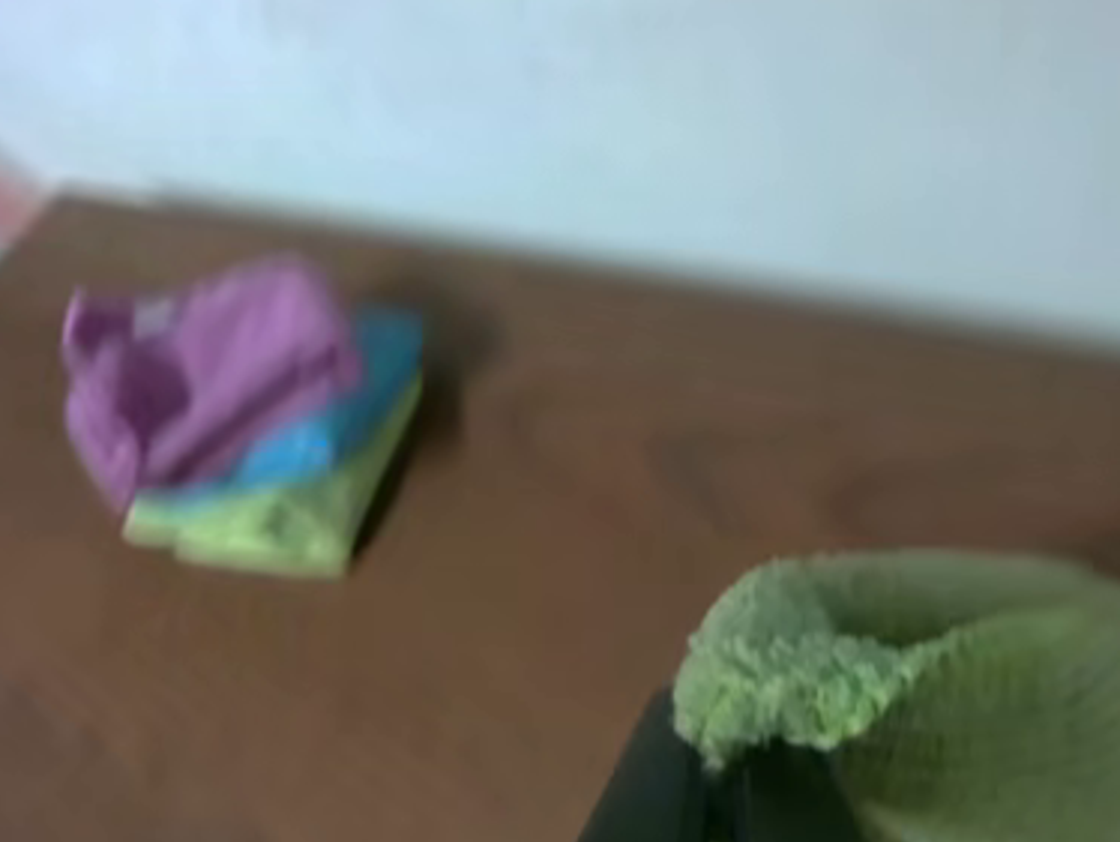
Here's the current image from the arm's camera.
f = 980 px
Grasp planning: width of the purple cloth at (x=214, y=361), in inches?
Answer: 6.1
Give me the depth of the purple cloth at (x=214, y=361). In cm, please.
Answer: 52.6
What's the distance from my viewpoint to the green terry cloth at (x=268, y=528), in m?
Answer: 0.526
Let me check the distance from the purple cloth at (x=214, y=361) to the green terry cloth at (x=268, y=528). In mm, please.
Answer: 96
